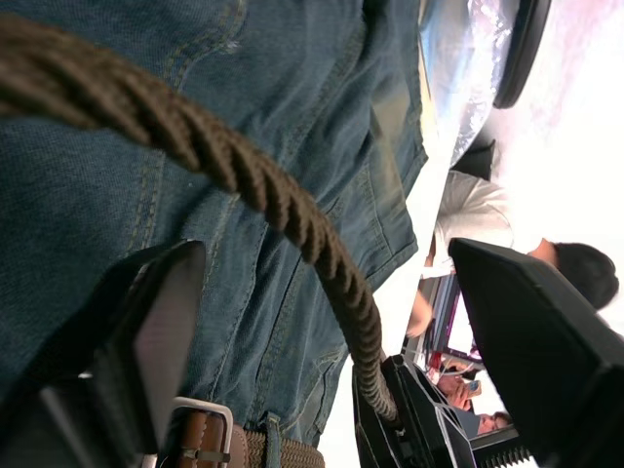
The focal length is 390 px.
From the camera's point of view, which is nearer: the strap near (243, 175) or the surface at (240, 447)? Pretty sure it's the strap near (243, 175).
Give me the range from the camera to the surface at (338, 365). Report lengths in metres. Looks like 0.360 metres.
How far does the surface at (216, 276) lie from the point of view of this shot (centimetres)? Estimated at 18.1 centimetres.
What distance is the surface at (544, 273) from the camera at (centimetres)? About 7.3 centimetres from the camera.
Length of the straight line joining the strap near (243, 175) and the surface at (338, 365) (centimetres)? Just about 32.4 centimetres.
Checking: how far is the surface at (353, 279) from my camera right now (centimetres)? It's roughly 8.1 centimetres from the lens.
